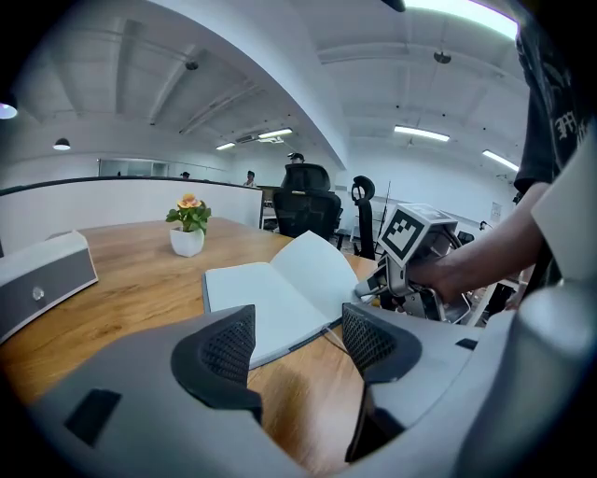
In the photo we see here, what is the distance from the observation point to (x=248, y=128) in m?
3.949

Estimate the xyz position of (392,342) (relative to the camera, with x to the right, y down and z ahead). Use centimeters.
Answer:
(3.9, 4.4, 4.4)

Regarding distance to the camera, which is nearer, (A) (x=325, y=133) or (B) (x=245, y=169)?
(A) (x=325, y=133)

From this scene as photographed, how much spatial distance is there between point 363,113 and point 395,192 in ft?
7.693

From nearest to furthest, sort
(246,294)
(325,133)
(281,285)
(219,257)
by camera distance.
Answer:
(246,294), (281,285), (219,257), (325,133)

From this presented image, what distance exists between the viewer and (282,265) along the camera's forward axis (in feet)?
1.076

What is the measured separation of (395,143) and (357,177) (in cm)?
413.5

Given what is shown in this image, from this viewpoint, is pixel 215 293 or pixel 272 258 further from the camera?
pixel 272 258

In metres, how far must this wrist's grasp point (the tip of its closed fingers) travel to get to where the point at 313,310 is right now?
0.112

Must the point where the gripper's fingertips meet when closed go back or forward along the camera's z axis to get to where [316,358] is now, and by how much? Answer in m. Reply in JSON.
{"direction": "forward", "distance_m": 0.022}

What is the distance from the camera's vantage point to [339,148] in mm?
2973

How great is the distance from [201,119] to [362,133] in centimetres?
493.4

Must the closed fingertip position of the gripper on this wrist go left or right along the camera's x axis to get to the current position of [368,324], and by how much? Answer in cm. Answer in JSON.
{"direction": "right", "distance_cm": 2.8}

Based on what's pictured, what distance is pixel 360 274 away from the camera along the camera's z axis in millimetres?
370

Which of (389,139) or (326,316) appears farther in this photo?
(389,139)

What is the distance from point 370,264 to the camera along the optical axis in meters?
0.452

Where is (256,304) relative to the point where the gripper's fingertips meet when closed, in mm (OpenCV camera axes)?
(-71, 49, 88)

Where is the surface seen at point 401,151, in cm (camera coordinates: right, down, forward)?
(304.3, -253.2, 319.4)

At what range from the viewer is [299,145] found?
437.3 centimetres

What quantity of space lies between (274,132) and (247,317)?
15.739 ft

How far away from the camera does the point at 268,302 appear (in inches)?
8.21

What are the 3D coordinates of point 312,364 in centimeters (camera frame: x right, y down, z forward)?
(1.7, 14.0, 12.4)

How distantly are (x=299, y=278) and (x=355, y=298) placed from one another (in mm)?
118

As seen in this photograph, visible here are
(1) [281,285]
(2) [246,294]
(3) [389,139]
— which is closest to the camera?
(2) [246,294]

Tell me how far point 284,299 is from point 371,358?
0.602 ft

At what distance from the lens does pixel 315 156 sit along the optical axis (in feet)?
14.038

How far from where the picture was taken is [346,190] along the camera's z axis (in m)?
4.078
